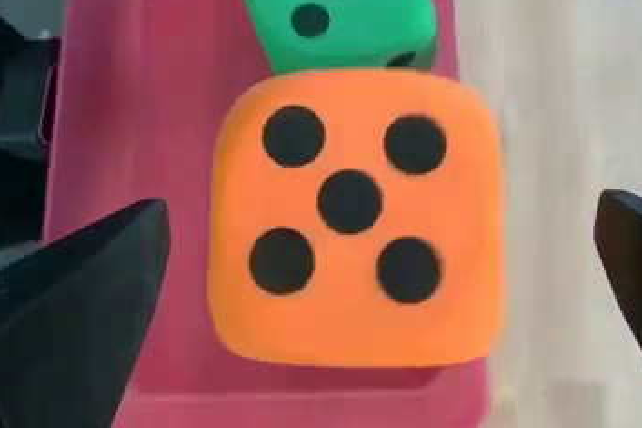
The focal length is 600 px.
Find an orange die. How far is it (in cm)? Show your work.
Location: (353, 217)
Opposite edges: (355, 70), (355, 366)
Size in the image = 366 - 70 = 296 px
Actual size ≈ 7.8 cm
Depth = focal length × actual size / size in the image = 600 × 7.8 / 296 = 15.8 cm
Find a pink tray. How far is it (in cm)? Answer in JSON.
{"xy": [151, 20], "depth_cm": 35.1}
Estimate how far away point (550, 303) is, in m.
0.298
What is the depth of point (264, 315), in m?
0.152
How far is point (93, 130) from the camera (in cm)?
30.1
